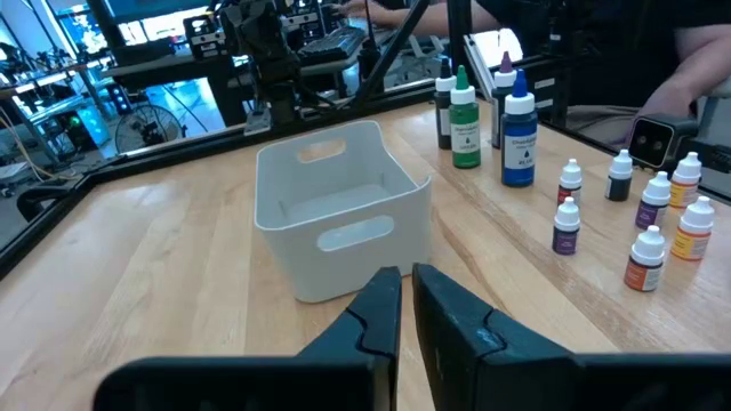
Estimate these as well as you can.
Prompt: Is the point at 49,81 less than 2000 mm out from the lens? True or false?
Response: false

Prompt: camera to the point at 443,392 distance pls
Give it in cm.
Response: about 7.8 cm

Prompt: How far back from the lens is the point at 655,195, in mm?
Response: about 292 mm

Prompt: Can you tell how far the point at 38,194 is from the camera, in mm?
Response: about 598 mm

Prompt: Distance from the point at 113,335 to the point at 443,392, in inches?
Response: about 13.8 in

